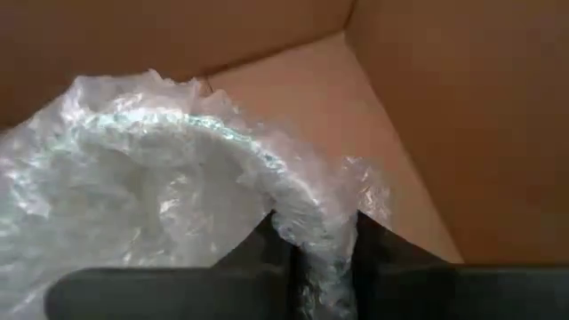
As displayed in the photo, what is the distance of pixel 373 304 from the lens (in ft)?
0.19

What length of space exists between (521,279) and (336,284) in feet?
0.14

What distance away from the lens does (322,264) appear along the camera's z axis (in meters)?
0.07

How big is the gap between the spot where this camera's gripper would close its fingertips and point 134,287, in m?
0.08

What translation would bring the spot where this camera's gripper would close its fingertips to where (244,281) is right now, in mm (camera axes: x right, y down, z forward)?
(-15, -5, -76)

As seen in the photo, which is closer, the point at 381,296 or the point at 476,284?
the point at 476,284

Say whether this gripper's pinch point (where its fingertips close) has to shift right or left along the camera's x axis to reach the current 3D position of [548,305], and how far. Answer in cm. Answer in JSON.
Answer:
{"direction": "right", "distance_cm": 2.2}

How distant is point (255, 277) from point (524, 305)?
3.3cm

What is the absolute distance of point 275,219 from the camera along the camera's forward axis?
7.8 cm

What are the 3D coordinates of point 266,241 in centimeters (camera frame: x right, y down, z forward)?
(-0.4, 1.9, 6.8)

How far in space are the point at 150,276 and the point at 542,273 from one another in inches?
1.83

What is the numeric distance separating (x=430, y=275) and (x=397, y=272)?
10mm

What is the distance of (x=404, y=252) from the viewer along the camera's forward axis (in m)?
0.06

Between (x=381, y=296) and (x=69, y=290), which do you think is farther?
(x=381, y=296)

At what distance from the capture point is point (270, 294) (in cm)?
3.6

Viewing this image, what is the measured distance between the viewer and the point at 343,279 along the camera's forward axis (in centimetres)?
7.4

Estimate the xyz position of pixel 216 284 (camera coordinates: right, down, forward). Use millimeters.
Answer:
(-8, 14, 33)

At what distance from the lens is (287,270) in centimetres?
6.1

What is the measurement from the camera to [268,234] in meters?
0.07

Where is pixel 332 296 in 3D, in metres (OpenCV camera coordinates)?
(0.012, 0.034, 0.073)

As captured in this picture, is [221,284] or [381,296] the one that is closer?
[221,284]

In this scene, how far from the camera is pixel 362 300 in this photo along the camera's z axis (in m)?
0.07

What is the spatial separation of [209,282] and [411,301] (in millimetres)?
33
